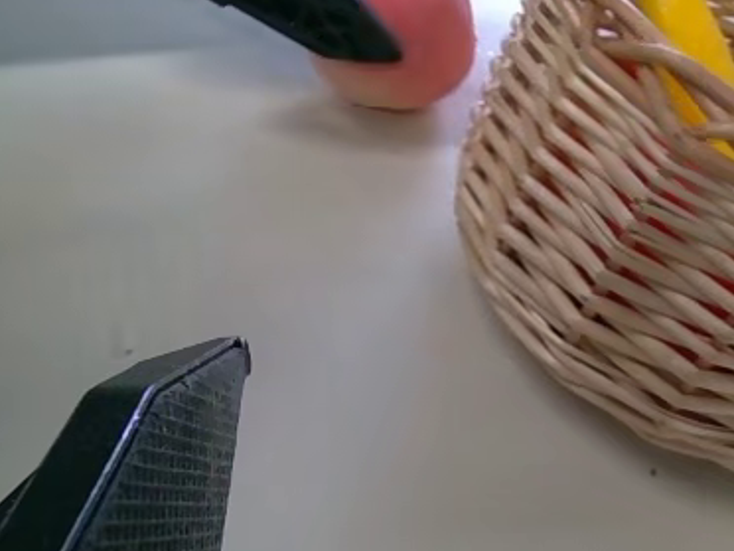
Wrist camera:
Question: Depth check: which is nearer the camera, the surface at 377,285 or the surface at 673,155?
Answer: surface at 673,155

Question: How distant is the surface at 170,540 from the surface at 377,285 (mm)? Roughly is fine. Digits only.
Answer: 189

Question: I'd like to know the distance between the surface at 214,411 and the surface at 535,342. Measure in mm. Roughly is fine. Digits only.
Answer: 154

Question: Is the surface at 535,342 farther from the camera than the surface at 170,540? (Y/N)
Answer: Y.

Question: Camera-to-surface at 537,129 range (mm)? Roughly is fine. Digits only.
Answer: 218

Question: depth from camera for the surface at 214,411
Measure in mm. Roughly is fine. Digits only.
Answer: 91

